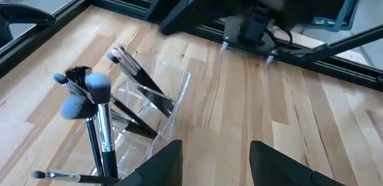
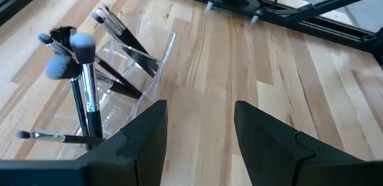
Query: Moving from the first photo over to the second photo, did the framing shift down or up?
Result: down
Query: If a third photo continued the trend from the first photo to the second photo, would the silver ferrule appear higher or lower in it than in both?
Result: higher
